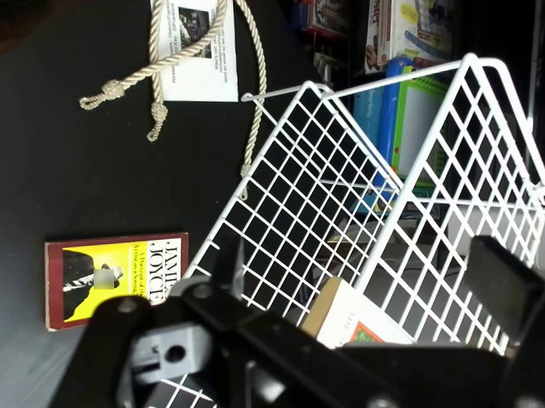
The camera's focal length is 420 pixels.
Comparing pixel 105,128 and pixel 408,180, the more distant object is pixel 105,128.
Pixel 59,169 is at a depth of 19.4 inches.
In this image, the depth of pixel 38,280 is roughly 19.3 inches.
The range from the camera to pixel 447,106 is 12.4 inches.
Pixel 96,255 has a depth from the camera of 20.3 inches.
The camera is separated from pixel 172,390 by 23.1 inches.
